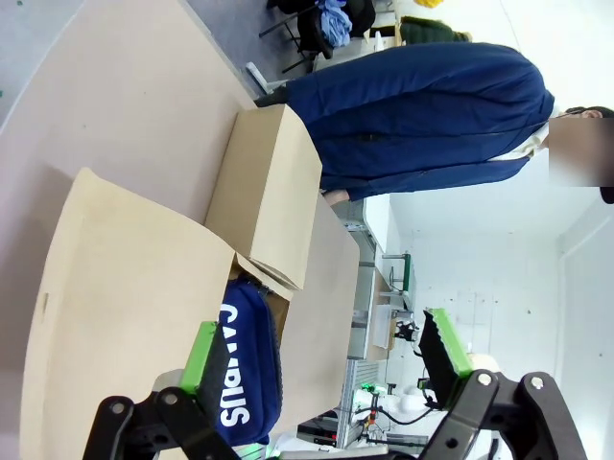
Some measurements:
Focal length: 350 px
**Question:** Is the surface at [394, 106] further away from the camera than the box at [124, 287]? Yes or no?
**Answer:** yes

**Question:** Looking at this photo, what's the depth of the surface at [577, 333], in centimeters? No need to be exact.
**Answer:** 230 centimeters

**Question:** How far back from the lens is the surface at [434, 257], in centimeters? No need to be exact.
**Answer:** 332 centimeters

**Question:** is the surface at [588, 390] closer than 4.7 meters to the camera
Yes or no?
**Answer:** yes

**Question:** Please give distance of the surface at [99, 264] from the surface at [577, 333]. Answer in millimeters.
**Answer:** 3354 millimeters

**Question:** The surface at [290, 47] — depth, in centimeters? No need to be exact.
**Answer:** 221 centimeters

